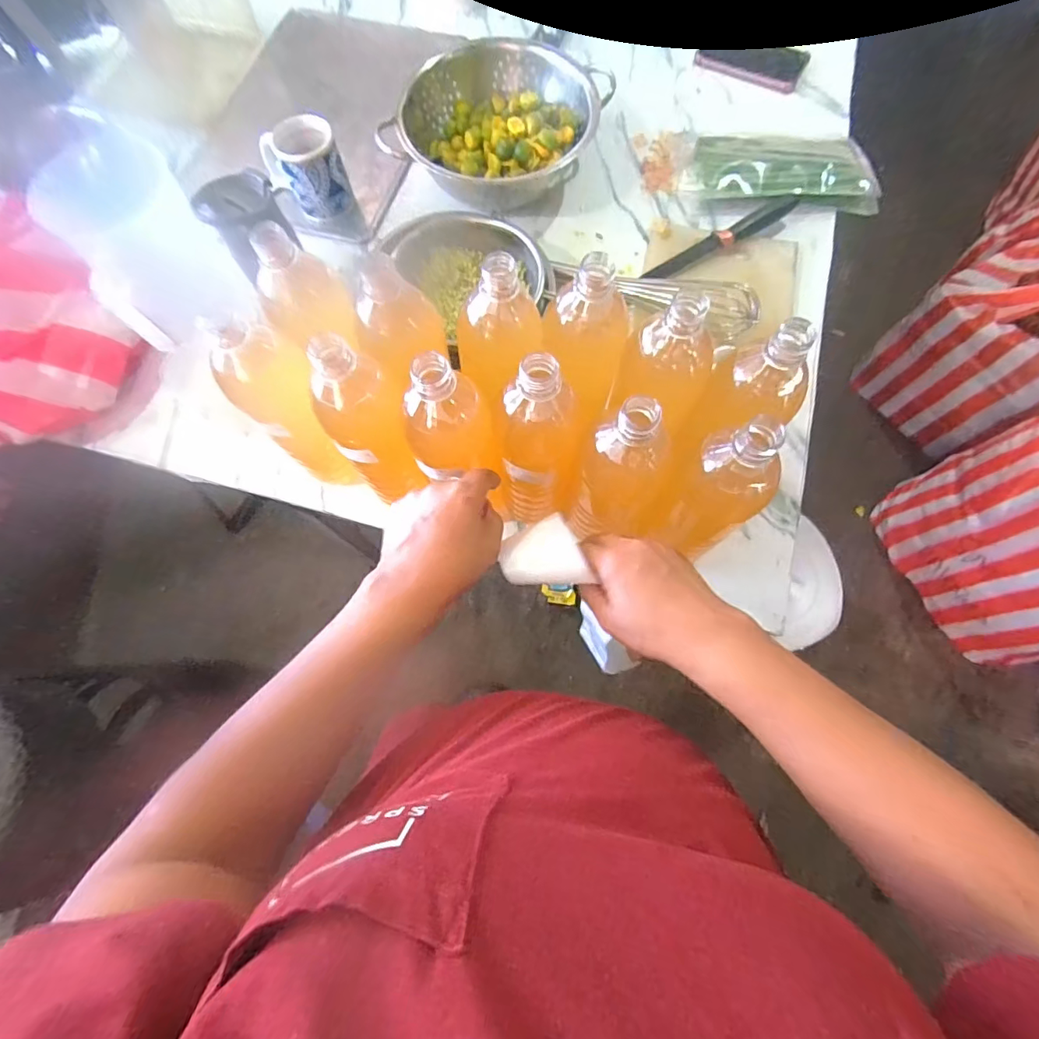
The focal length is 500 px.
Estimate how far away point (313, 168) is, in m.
0.661
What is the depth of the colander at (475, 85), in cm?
72.1
